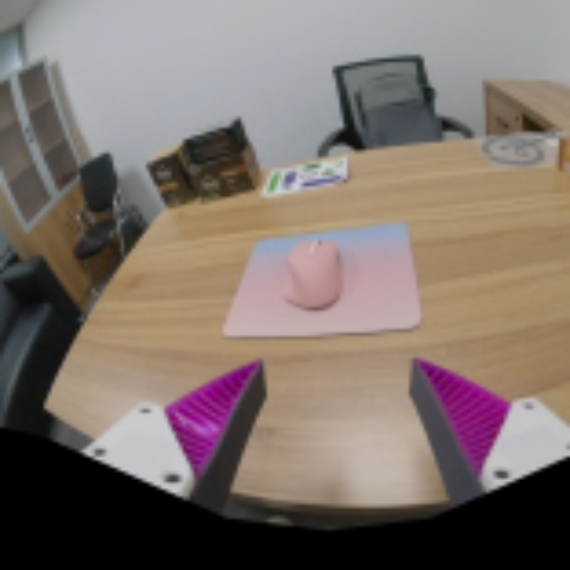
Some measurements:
Looking through the camera, the spot at [74, 137] is about 77.5 in away.
The photo places the spot at [527, 147] at a depth of 20.9 in.
The segment joining the spot at [89, 367] and the spot at [327, 323] has a length of 16.5 in.
In camera coordinates, the spot at [422, 283] has a depth of 15.3 in.
The photo places the spot at [327, 323] at a depth of 15.5 in.
The spot at [385, 370] sits 12.8 in from the camera.
The depth of the spot at [89, 367] is 18.4 in.
A straight line from the spot at [385, 370] to the spot at [527, 147] would be 25.2 in long.
